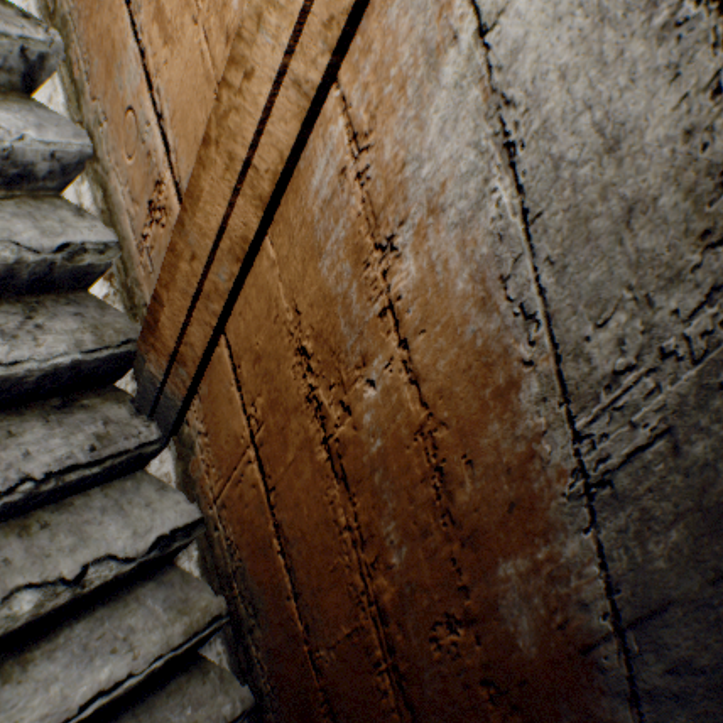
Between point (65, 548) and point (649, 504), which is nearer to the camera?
point (649, 504)

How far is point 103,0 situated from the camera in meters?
1.42

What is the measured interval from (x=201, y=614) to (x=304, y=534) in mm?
524

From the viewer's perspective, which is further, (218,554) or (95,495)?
(218,554)

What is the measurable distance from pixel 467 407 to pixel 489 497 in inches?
6.8

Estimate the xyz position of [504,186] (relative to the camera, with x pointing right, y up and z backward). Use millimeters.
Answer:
(219, 275, -904)

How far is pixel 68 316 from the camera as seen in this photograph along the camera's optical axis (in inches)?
59.2

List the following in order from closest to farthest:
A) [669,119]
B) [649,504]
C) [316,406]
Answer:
[669,119], [649,504], [316,406]

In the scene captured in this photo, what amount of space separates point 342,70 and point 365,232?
0.30 metres

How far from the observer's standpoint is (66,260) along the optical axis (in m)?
1.49

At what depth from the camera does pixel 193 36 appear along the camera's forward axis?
1247 mm

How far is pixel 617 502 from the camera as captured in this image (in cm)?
90

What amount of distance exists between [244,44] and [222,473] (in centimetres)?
107

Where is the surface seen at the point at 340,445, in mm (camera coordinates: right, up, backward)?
(-54, -192, -1223)

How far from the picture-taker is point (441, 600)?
1138 millimetres

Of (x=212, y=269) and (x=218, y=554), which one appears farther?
(x=218, y=554)

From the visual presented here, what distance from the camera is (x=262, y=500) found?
143cm

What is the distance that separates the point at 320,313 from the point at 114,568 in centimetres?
91

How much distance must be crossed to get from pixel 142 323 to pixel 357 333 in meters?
0.83

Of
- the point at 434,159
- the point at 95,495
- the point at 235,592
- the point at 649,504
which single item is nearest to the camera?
the point at 649,504

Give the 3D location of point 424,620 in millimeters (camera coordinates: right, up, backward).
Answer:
(131, -564, -1176)

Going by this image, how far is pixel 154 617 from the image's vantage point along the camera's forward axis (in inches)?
58.8

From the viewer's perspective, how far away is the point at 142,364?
160cm
